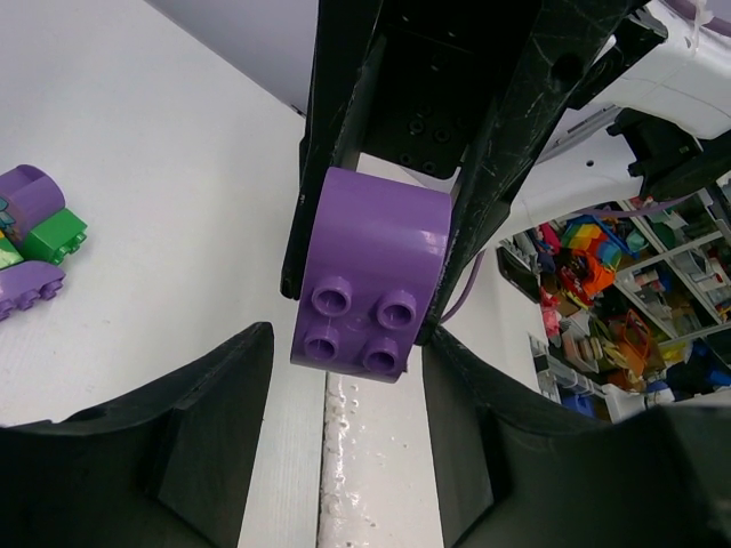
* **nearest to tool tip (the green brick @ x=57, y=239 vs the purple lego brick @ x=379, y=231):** The purple lego brick.
